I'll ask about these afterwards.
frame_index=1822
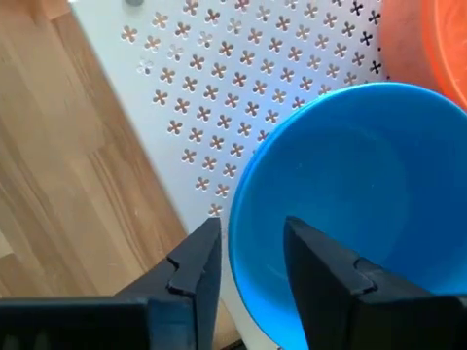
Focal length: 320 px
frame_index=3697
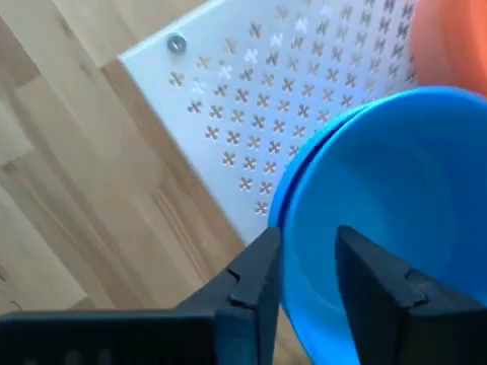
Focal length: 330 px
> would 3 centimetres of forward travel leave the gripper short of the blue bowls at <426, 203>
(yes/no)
yes
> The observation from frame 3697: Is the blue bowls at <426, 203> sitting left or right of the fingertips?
right
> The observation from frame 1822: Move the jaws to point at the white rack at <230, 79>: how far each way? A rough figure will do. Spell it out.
one centimetre left; five centimetres up
